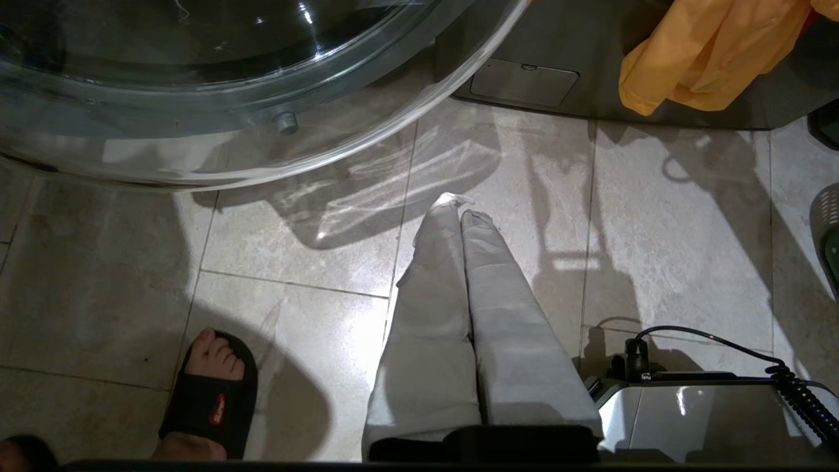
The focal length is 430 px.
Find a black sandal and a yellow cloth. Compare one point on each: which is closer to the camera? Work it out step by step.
Black sandal: pixel (211, 407), depth: about 64.7 cm
Yellow cloth: pixel (718, 43), depth: about 49.5 cm
Comparison: 49.5 < 64.7
Closer: yellow cloth
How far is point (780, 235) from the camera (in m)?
0.769
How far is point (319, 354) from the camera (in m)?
0.725
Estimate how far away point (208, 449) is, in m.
0.629
